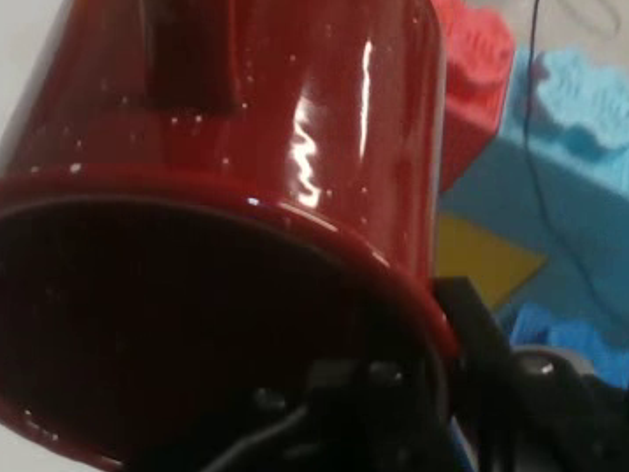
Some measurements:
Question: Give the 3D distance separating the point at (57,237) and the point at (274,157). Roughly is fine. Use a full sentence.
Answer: distance from the point at (57,237) to the point at (274,157) is roughly 8 cm

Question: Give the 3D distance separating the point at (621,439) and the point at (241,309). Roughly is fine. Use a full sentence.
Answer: distance from the point at (621,439) to the point at (241,309) is roughly 11 cm

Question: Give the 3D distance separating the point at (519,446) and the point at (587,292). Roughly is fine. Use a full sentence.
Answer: distance from the point at (519,446) to the point at (587,292) is roughly 108 cm

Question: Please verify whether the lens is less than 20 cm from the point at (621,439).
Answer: Yes

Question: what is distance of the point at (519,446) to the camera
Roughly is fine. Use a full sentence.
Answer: From where the picture was taken, the point at (519,446) is about 13 cm away.

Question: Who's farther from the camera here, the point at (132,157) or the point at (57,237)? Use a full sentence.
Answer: As for the point at (132,157) and the point at (57,237), the farther away is the point at (57,237).

